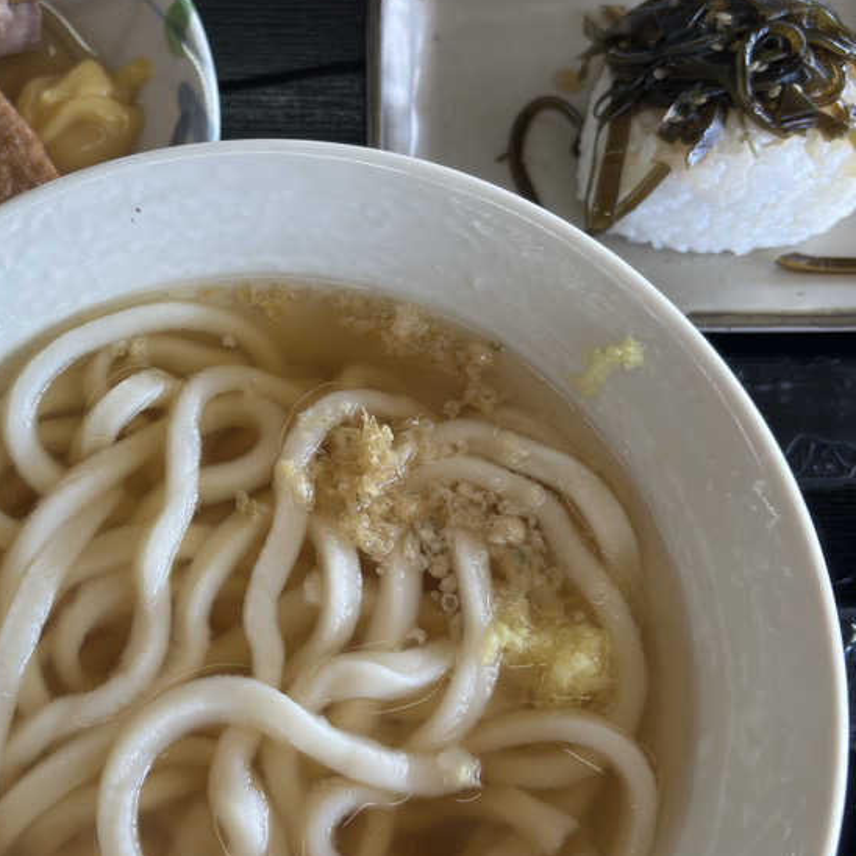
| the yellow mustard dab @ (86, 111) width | 0.03 meters. |
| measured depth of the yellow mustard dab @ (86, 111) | 0.40 meters. |
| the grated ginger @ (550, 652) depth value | 0.34 meters. |
